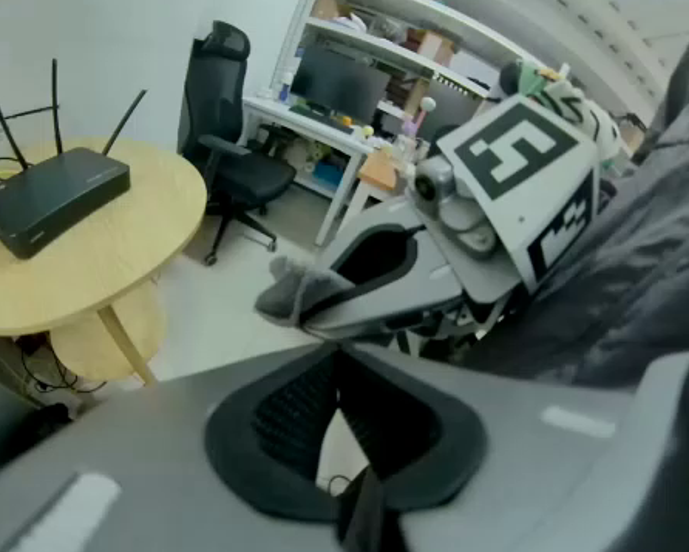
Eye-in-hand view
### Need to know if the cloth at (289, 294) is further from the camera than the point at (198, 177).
No

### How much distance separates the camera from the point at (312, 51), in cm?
Roughly 109.3 cm

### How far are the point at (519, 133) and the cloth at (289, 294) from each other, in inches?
Roughly 5.9 in

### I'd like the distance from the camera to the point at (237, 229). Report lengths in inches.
Roughly 48.6 in

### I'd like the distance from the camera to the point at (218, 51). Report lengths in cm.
Roughly 69.3 cm

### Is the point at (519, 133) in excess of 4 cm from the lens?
Yes

